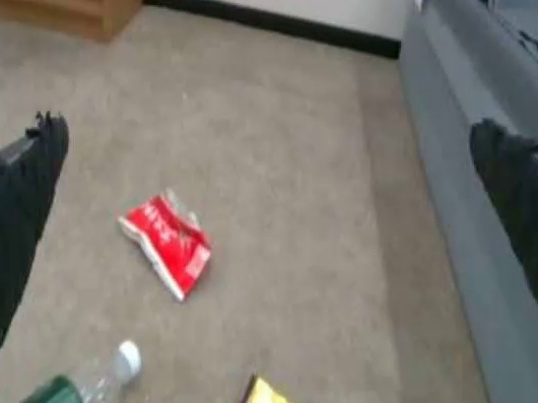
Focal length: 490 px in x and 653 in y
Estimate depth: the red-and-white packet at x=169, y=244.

The red-and-white packet at x=169, y=244 sits about 749 mm away.

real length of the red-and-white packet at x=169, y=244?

Maybe 153 mm.

